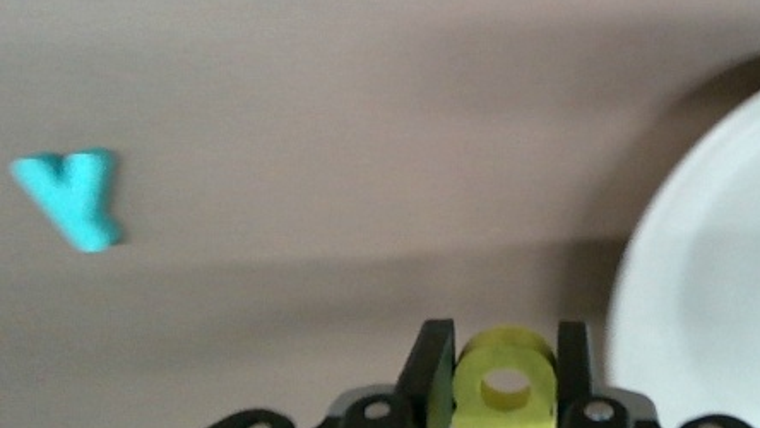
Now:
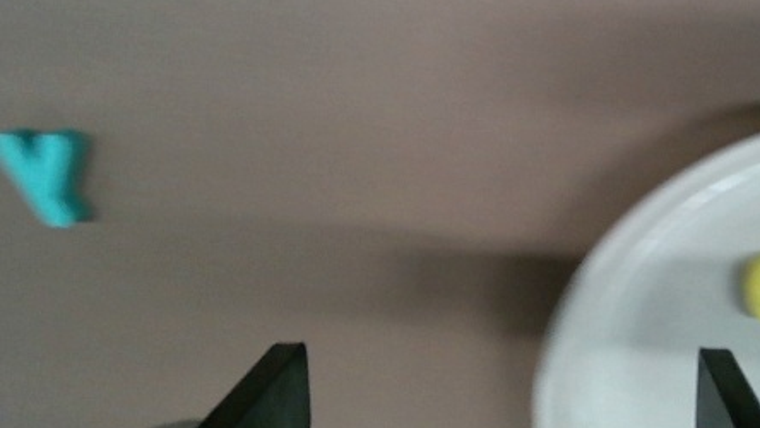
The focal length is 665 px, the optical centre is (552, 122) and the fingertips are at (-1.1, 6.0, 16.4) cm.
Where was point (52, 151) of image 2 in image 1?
[83, 172]
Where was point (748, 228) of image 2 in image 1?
out of view
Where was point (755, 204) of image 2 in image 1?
out of view
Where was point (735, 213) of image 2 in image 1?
[759, 166]
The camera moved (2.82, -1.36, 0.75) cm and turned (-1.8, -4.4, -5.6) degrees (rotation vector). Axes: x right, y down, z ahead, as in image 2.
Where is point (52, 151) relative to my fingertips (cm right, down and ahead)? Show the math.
Same point in image 1: (83, 172)
Lens distortion: small
Without the rotation = (83, 172) rotated by (1.8, 4.4, 5.6) degrees = (154, 108)
Disparity in x = 154 − 52 = 102 px
Pixels from centre = 154 − 552 = -398 px
Depth = (focal length × move right − pixels from centre × move ahead) / disparity = (665 × 2.82 − (-398) × 0.75) / 102 = (1875.3 − (-298.5)) / 102 = 2173.8 / 102 = 21.3 cm
Right of the camera ≈ -16.2 cm
Down from the camera ≈ 1.0 cm
Offset = (right, down, depth) − fingertips = (-16.2, 1.0, 21.3) − (-1.1, 6.0, 16.4) = (-15.1, -5.0, 4.9) cm
Between the fingers? no
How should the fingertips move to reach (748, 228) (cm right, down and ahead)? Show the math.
Same point in image 1: out of view, so can't triangulate
Depth ≈ 20.8 cm
Right of the camera = (x − centre x) × depth / focal length = (748 − 552) × 20.8 / 665 = 6.1 cm
Down from the camera = (y − centre y) × depth / focal length = (228 − 122) × 20.8 / 665 = 3.3 cm
Offset = (right, down, depth) − fingertips = (6.1, 3.3, 20.8) − (-1.1, 6.0, 16.4) = (7.2, -2.7, 4.4) cm
Between the fingers? no
